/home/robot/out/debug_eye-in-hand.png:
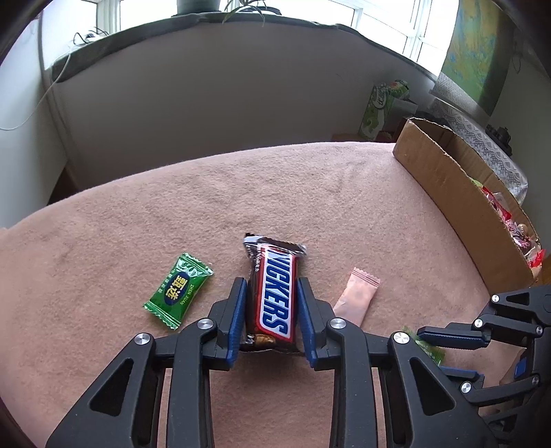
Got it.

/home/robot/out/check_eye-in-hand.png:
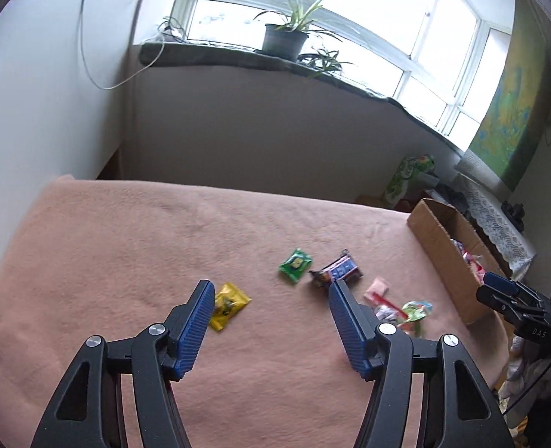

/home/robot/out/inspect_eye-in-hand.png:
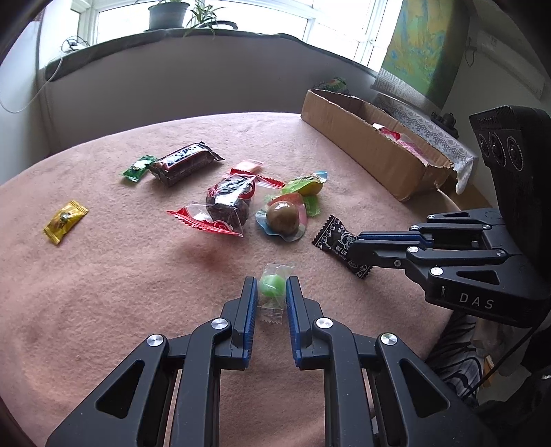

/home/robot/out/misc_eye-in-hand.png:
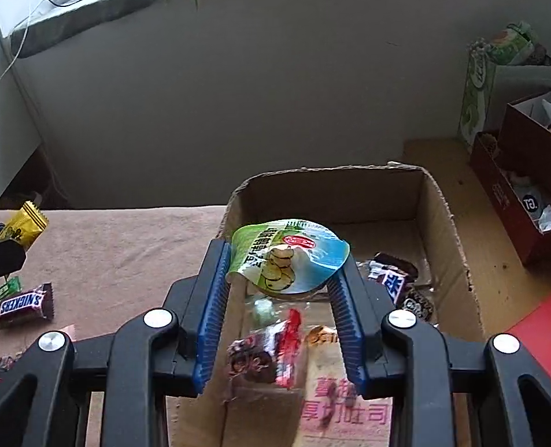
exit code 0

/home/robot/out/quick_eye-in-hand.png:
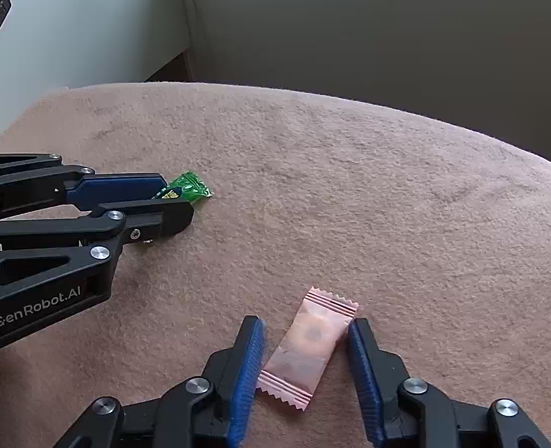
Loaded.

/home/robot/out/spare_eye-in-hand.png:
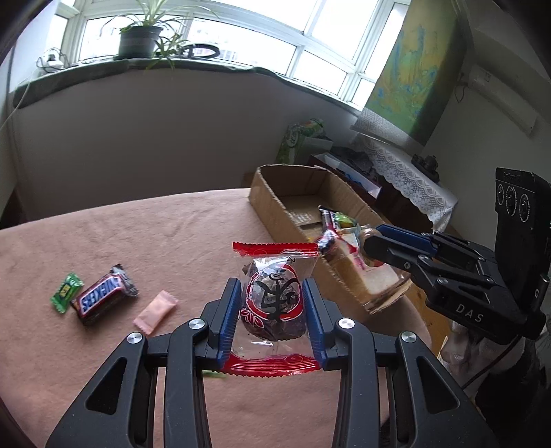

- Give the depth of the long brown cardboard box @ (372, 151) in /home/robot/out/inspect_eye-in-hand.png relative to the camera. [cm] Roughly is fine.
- 25cm
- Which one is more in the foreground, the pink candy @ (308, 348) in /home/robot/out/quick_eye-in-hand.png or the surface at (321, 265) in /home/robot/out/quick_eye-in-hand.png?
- the pink candy @ (308, 348) in /home/robot/out/quick_eye-in-hand.png
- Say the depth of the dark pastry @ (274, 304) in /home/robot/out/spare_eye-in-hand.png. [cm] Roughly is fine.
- 10cm
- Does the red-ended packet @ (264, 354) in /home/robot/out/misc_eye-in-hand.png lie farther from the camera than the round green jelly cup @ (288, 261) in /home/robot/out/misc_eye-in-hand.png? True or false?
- true
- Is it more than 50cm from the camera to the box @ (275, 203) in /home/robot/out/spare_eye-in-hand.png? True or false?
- false
